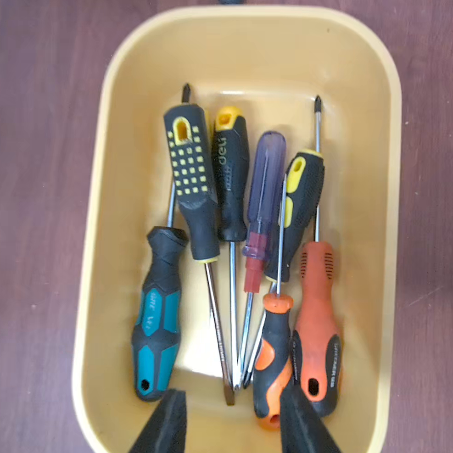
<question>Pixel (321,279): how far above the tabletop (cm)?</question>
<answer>approximately 2.8 centimeters</answer>
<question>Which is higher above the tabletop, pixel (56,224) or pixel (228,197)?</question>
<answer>pixel (228,197)</answer>
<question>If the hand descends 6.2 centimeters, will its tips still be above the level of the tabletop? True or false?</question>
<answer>true</answer>
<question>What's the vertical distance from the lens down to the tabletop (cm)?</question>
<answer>approximately 23.0 centimeters</answer>
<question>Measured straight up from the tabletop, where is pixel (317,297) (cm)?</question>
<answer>approximately 2.9 centimeters</answer>
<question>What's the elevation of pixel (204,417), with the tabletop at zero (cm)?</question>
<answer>approximately 1.8 centimeters</answer>
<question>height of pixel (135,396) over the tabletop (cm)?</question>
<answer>approximately 2.7 centimeters</answer>
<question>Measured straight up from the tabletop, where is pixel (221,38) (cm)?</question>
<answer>approximately 4.8 centimeters</answer>
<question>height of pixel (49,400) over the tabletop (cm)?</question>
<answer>approximately 0.0 centimeters</answer>
